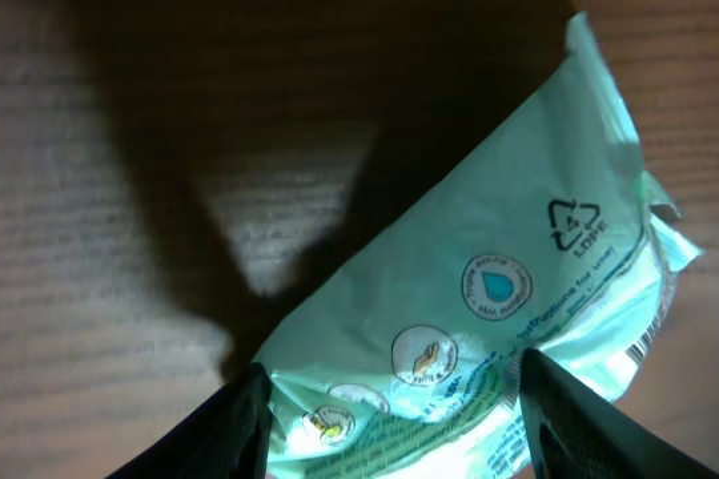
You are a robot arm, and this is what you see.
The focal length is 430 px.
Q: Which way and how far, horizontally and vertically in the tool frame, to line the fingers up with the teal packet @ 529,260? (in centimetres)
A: Right by 3.1 centimetres, then up by 2.8 centimetres
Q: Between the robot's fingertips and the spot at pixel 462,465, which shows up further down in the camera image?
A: The spot at pixel 462,465
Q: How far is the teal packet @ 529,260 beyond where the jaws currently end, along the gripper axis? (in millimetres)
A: 11 millimetres
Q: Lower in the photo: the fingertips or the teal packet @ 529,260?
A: The fingertips
